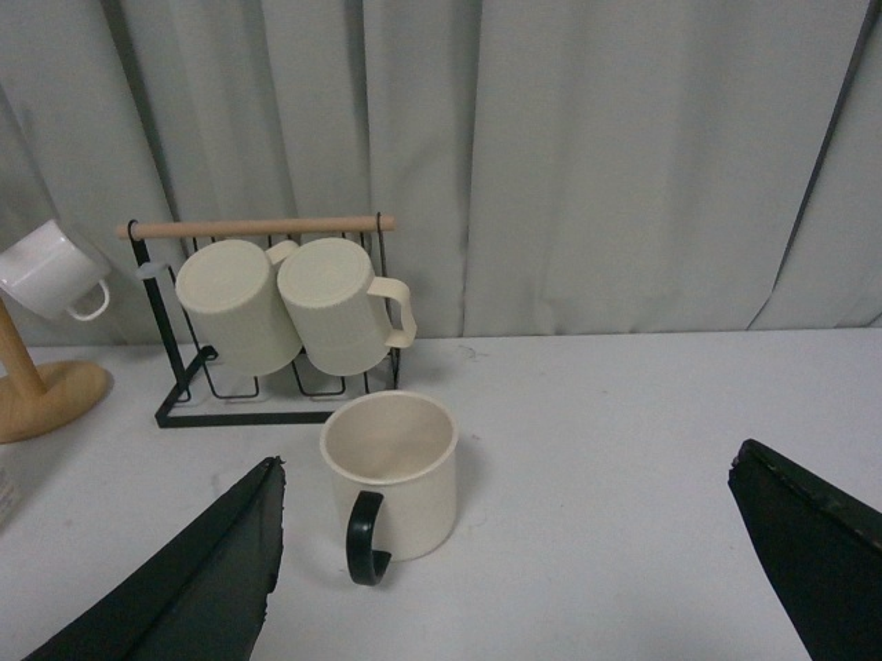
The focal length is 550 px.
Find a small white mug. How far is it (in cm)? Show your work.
Location: (47, 271)
Edges: (14, 245), (104, 309)
Span in pixels = √((104 - 14)² + (309 - 245)²) = 110 px
True span ≈ 10.3 cm
Depth = focal length × true span / span in pixels = 550 × 10.3 / 110 = 51.5 cm
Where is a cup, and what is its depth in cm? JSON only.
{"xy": [335, 296], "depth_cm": 41.7}
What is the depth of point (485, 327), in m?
0.626
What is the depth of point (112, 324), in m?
0.626
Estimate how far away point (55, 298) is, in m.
0.492
